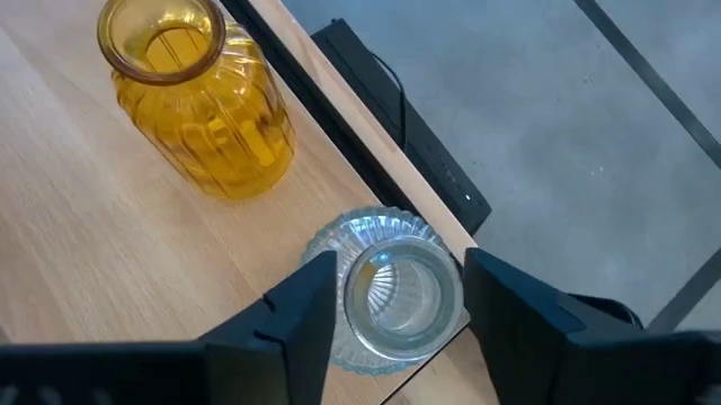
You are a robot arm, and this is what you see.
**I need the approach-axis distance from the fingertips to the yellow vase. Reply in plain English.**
That'd be 2.7 cm.

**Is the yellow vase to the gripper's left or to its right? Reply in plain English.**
It's left for the yellow vase.

